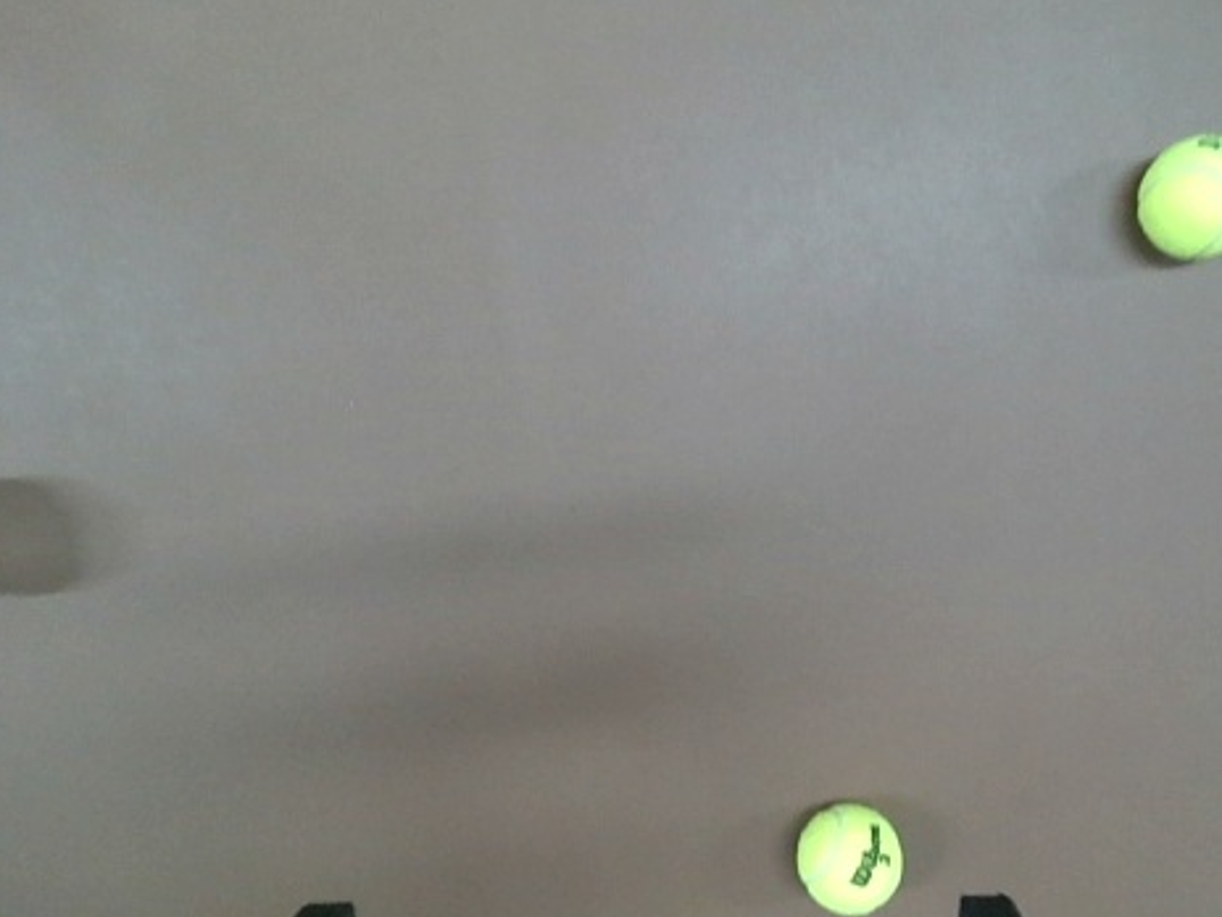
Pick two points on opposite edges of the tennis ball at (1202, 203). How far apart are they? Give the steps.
Actual span ≈ 6.7 cm
Opposite edges: (1202, 135), (1202, 259)
Span in pixels = 259 - 135 = 124 px
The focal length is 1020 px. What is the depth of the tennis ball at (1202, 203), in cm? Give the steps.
Distance from the camera = focal length · actual span / span in pixels = 1020 · 6.7 / 124 = 55.1 cm
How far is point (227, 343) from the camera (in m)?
0.642
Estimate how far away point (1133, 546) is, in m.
0.658
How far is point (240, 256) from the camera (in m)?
0.632
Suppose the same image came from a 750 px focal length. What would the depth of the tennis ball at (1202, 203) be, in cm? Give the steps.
Distance from the camera = focal length · actual span / span in pixels = 750 · 6.7 / 124 = 40.5 cm
